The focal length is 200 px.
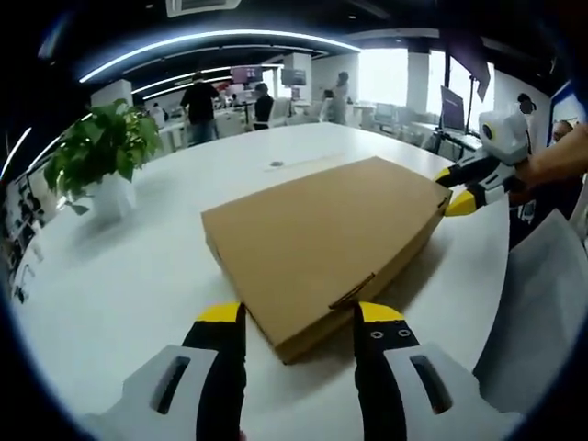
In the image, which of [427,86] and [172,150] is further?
[427,86]

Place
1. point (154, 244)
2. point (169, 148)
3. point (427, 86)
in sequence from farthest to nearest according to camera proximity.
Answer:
point (427, 86)
point (169, 148)
point (154, 244)

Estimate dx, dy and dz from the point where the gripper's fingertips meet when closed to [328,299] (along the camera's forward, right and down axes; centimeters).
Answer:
(-2.1, 1.8, -0.5)

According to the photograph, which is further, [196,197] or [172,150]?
[172,150]

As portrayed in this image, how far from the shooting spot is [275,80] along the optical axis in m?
5.146

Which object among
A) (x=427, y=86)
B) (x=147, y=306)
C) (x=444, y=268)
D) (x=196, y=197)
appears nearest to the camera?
(x=147, y=306)

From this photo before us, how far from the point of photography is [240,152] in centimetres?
66.0

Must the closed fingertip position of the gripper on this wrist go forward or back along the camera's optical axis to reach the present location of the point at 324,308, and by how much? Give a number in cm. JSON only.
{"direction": "back", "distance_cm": 2.6}

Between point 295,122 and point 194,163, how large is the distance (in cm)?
278.7

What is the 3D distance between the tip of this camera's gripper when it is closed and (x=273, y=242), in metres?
0.041

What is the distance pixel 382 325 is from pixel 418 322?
142mm

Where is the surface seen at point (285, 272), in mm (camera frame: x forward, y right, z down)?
(119, -10, 34)

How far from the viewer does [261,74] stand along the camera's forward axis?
269.3cm

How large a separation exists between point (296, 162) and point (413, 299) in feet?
1.533

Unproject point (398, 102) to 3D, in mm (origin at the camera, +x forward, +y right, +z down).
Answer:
(3812, 2458, -2946)

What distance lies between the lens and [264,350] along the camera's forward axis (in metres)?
0.156

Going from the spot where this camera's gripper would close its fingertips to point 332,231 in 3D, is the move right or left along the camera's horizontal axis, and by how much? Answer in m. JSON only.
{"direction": "right", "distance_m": 0.027}

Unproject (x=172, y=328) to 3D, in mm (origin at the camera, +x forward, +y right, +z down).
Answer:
(161, -149, 126)

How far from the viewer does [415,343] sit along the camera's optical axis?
6.1cm

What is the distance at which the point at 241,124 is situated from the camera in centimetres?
275.7

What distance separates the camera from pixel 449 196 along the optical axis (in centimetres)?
20.3

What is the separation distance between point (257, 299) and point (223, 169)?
510 mm

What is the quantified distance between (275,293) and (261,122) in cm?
279.5

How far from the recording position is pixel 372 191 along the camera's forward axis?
0.664ft

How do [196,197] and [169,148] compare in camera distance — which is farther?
[169,148]

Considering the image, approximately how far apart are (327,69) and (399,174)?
6.699 metres

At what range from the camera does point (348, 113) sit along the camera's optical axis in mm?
3856
